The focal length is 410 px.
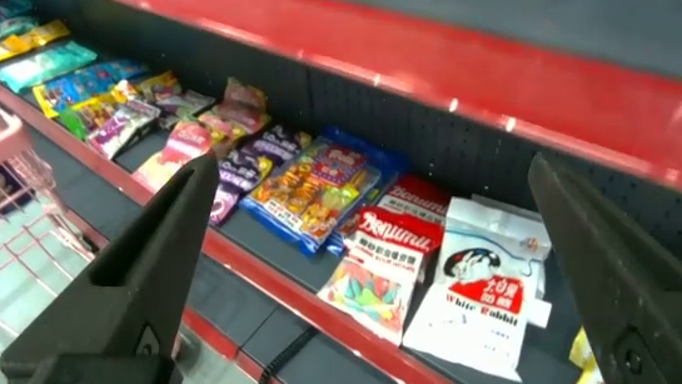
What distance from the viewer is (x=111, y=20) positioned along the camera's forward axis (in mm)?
1043

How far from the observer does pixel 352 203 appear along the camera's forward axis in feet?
2.16

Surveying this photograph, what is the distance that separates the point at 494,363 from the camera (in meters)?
0.50

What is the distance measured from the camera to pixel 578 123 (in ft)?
0.65

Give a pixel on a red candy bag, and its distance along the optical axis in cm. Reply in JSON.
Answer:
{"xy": [378, 268], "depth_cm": 57.2}

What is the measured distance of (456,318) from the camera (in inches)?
20.64

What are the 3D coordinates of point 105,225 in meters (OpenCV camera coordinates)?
(-0.698, 0.101, 1.229)

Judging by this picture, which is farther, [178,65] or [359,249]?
[178,65]

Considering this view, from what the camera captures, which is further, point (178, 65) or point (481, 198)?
point (178, 65)

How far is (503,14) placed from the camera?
22.5 cm

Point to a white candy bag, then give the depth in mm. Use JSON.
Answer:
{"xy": [484, 288], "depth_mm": 534}

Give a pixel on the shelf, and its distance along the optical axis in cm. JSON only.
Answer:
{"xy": [443, 58], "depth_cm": 22.4}

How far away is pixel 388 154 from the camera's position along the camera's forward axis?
0.73 metres

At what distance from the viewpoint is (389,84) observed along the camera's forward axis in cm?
24.2

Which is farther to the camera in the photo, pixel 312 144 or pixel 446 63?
pixel 312 144

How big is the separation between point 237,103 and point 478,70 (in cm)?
75.8

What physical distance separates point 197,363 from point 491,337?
0.80 meters

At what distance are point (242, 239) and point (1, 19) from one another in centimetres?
124.1

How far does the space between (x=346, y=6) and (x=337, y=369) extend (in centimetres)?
82.9

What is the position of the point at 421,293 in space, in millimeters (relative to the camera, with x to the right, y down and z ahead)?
(109, 137, 561)
